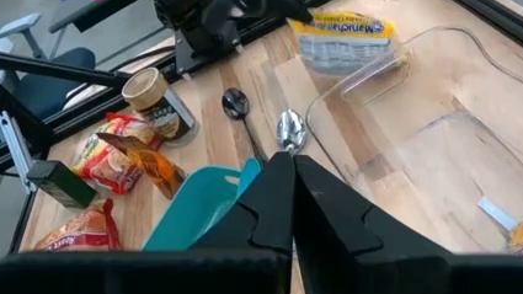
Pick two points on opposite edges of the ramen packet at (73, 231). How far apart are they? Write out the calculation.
Real span ≈ 9.3 cm
Edges: (44, 237), (115, 223)
Span in the image = sqrt((115 - 44)^2 + (237 - 223)^2) = 72 px
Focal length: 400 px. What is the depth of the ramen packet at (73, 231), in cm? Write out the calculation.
Distance from the camera = focal length * real span / span in the image = 400 * 9.3 / 72 = 51.7 cm
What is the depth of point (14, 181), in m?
2.46
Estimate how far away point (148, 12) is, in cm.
327.5
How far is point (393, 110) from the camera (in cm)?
46.7
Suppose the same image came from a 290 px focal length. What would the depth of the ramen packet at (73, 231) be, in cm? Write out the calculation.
Distance from the camera = focal length * real span / span in the image = 290 * 9.3 / 72 = 37.5 cm
